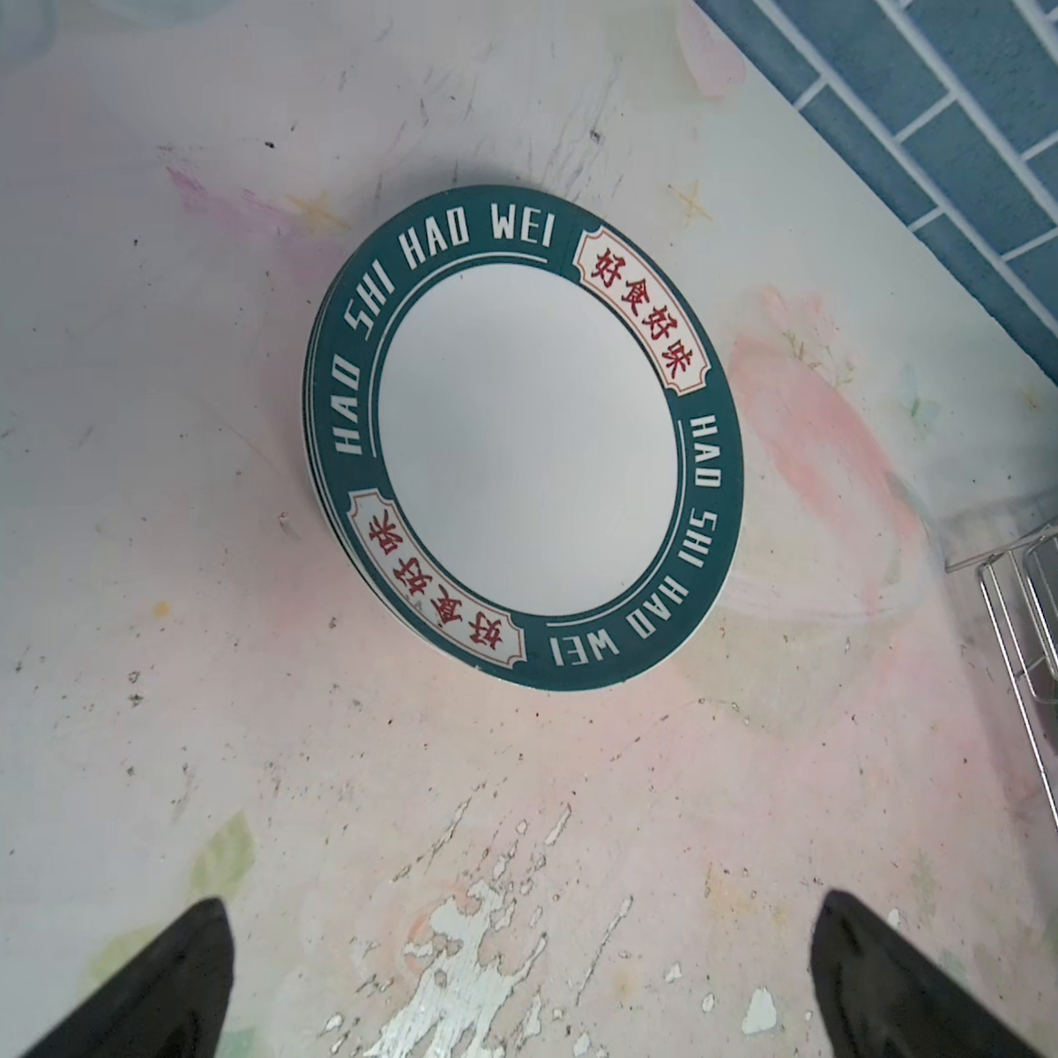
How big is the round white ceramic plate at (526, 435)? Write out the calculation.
Real span ~ 17.8 cm
Opposite edges: (376, 232), (674, 649)
Span in the image = sqrt((674 - 376)**2 + (649 - 232)**2) = 513 px
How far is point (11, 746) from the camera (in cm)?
16.8
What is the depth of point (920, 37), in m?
0.343
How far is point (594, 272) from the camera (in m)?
0.250
